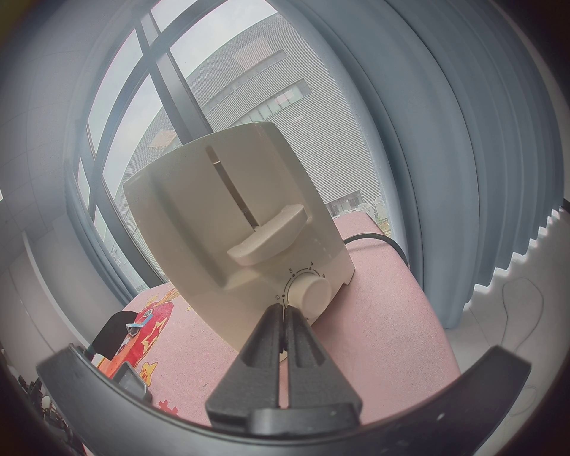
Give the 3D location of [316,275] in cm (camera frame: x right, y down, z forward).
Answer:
(2.4, 3.5, 11.0)

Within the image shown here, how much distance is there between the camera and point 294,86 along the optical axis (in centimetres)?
40.9

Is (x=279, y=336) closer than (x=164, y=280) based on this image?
Yes

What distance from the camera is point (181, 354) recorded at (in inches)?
5.45

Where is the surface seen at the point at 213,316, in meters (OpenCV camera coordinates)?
(-0.040, 0.050, 0.075)

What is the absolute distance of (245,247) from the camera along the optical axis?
0.257ft

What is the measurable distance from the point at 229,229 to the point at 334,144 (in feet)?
1.76

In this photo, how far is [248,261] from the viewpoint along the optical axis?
75 millimetres

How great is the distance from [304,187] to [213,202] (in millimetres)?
65

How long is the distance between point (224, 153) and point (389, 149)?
1.309 ft

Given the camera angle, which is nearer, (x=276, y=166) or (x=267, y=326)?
(x=267, y=326)

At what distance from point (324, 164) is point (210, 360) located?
1.928 feet

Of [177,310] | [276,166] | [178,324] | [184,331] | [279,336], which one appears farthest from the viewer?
[177,310]

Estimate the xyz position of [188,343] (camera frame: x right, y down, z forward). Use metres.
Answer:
(-0.127, 0.153, 0.154)

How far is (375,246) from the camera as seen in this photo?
0.16m

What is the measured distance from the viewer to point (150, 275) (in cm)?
124.6

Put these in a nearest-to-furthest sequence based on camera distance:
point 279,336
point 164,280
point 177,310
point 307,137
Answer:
point 279,336, point 177,310, point 307,137, point 164,280

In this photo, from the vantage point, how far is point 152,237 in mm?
61

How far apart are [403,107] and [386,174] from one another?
16.8 centimetres

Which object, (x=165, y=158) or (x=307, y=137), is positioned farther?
(x=307, y=137)

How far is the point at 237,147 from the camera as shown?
0.09 metres

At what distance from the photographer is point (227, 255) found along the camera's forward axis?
0.08 metres

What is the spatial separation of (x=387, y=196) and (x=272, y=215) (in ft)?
1.32
